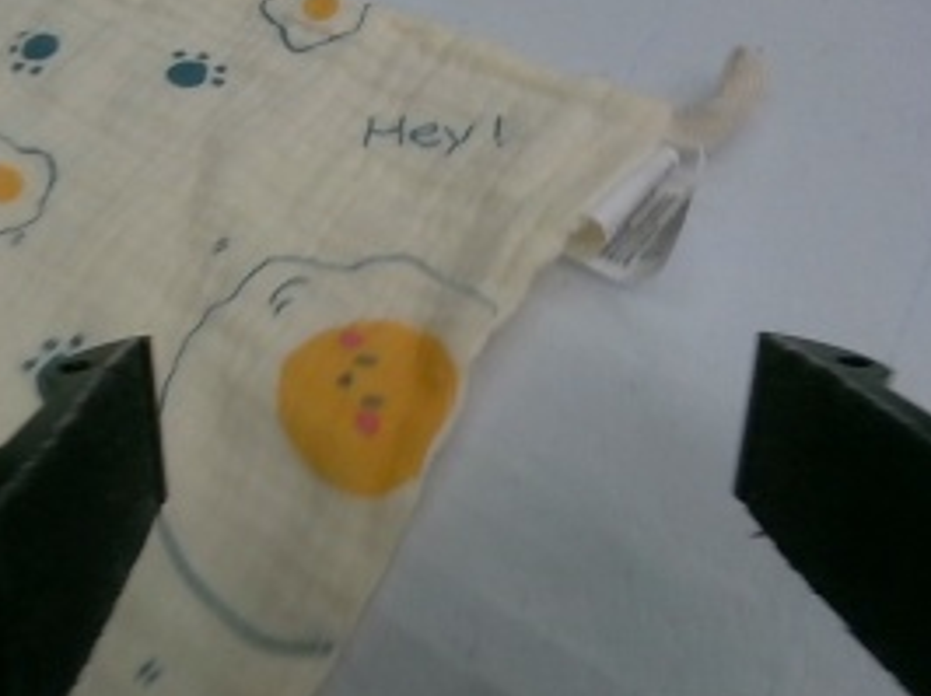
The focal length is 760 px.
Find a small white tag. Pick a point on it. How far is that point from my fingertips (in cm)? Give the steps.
Where the fingertips would meet: pixel (430, 393), depth ≈ 11.2 cm
Small white tag: pixel (624, 243), depth ≈ 15.8 cm
Forward = object depth − fingertip depth = 15.8 − 11.2 = 4.6 cm
Right of the fingertips ≈ 4.4 cm
Down from the fingertips ≈ -2.8 cm
Distance = √(forward² + right² + down²) = √(4.6² + 4.4² + (-2.8)²) = 7.0 cm
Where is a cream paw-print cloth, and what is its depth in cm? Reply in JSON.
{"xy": [12, 148], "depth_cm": 18.7}
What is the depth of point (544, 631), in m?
0.122
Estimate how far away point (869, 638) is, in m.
0.077
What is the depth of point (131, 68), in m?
0.198
